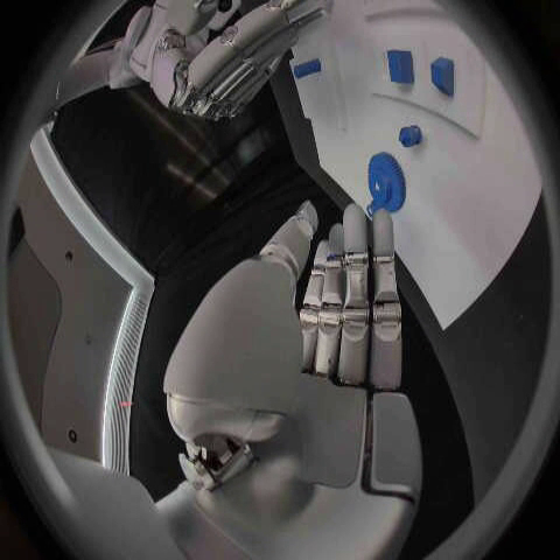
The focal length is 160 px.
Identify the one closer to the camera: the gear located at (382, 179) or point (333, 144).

gear located at (382, 179)

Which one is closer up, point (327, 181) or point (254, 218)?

point (327, 181)

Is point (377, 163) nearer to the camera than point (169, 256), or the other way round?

point (377, 163)

